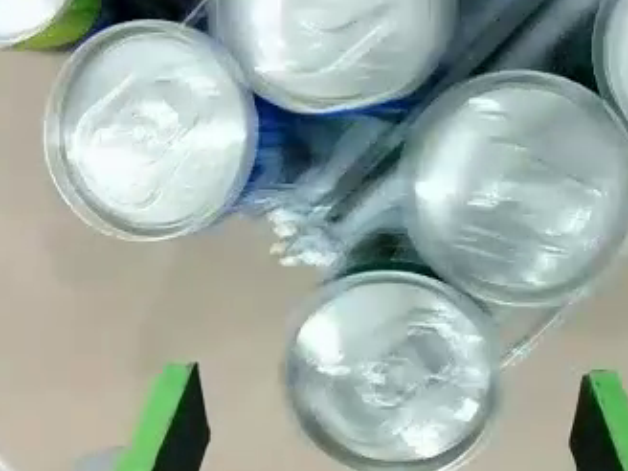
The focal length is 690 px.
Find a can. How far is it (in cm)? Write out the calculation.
Pixel: (336, 0)
Edge pixels: (213, 0), (454, 0)
Size in pixels = 454 - 213 = 241 px
True size ≈ 5.5 cm
Depth = focal length · true size / size in pixels = 690 · 5.5 / 241 = 15.7 cm
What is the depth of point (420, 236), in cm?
15.2
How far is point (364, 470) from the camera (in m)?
0.159
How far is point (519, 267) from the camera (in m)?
0.150
